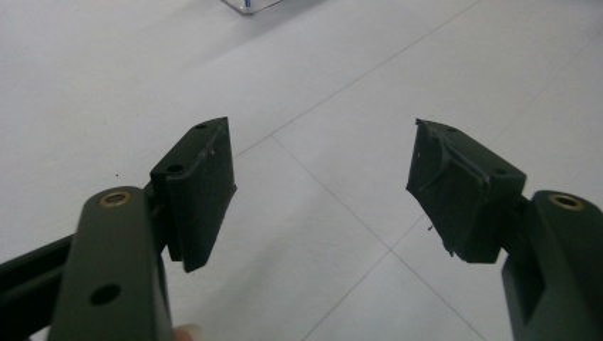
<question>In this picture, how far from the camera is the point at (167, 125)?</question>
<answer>approx. 185 millimetres</answer>
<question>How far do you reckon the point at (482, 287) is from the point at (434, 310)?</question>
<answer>approx. 27 millimetres</answer>
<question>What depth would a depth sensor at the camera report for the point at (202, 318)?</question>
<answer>approx. 130 millimetres</answer>
